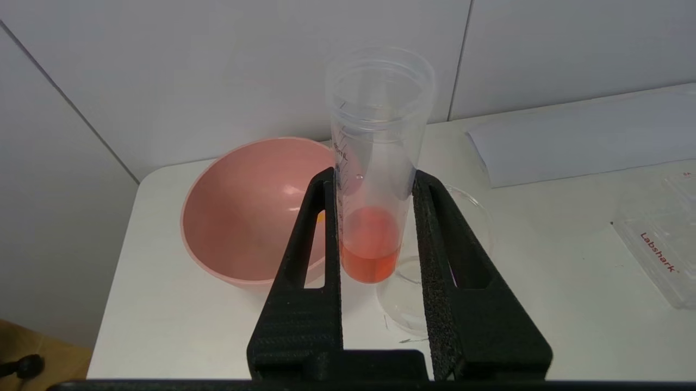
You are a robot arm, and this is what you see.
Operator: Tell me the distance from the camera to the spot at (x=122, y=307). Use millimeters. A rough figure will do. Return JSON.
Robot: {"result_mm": 328}
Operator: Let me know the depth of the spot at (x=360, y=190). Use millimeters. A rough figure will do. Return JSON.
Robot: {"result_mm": 115}
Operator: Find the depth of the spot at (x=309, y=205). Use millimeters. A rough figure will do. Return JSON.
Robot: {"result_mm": 110}
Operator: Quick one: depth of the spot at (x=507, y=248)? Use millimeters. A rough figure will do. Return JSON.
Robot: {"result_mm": 331}
